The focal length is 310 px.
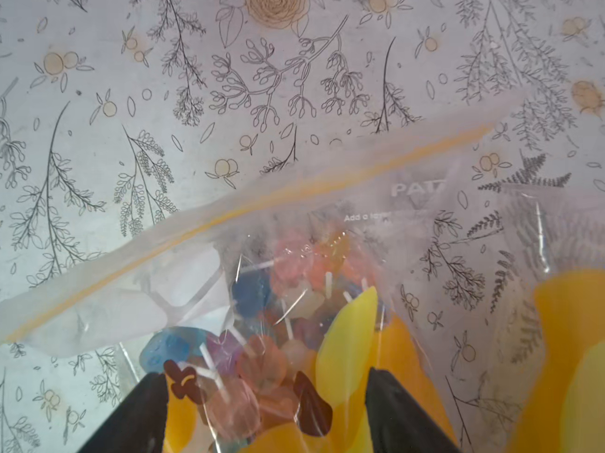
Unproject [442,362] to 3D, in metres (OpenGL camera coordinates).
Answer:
(0.078, -0.072, -0.193)

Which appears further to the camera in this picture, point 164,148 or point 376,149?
point 376,149

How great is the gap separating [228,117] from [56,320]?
0.466 ft

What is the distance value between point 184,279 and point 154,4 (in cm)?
15.7

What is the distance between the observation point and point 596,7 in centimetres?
23.3

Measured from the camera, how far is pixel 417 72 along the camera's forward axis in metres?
0.206

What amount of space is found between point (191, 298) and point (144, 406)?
9.0 centimetres

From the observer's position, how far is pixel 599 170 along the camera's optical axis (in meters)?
0.222

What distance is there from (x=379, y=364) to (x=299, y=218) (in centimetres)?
8.1

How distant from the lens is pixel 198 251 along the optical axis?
0.558 feet

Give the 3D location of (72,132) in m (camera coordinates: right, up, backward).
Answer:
(-0.133, 0.051, -0.164)

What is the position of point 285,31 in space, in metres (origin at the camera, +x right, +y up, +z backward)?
(-0.011, 0.114, -0.192)

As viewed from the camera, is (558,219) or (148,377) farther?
(558,219)

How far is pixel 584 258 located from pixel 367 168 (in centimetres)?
14.3

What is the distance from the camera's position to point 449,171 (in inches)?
8.02

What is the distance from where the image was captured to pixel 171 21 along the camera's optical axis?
0.589 feet

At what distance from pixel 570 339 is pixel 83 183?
0.849ft

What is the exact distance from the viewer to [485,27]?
8.53 inches

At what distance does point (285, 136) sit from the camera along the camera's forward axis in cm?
18.7

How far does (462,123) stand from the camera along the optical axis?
208 mm

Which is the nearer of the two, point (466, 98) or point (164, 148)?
point (164, 148)
